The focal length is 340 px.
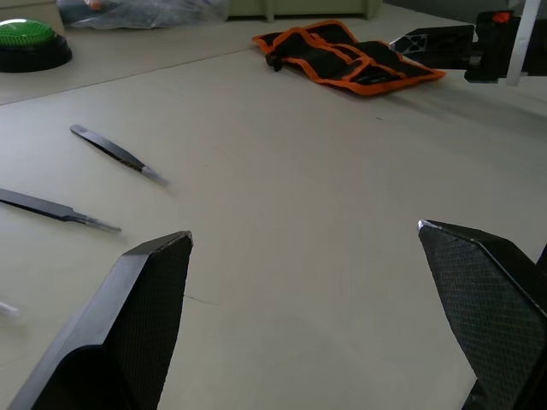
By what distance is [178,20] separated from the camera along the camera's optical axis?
0.451 m

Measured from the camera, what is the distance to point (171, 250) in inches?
3.34

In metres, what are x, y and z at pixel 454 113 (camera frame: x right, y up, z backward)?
(0.185, 0.093, -0.340)

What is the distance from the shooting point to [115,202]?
19.4 centimetres

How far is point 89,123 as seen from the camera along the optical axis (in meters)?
0.254

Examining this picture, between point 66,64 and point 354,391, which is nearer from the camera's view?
point 354,391

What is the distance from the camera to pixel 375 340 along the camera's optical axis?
14.9 cm

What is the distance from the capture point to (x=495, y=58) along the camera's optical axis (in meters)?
0.298

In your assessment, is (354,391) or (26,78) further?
(26,78)

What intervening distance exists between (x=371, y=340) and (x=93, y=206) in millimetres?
163

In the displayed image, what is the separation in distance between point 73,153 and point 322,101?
22.1 cm

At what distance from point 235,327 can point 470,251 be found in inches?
4.05

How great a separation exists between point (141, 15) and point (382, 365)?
46.9 centimetres

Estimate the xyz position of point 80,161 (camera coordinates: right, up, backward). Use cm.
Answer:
(-12.6, 2.8, -21.9)

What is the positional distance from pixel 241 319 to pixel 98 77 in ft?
0.948

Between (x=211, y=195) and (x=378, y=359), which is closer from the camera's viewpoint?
(x=378, y=359)

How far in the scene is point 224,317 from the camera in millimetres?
149

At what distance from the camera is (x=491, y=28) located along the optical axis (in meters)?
0.290

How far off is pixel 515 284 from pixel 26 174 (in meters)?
0.243

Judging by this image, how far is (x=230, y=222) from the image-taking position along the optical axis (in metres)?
0.193

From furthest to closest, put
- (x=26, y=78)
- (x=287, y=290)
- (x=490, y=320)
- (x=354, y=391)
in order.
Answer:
(x=26, y=78) > (x=287, y=290) > (x=354, y=391) > (x=490, y=320)

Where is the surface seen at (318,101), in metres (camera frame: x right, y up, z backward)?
(0.044, 0.101, -0.328)

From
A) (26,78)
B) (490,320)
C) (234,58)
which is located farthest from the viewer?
(234,58)
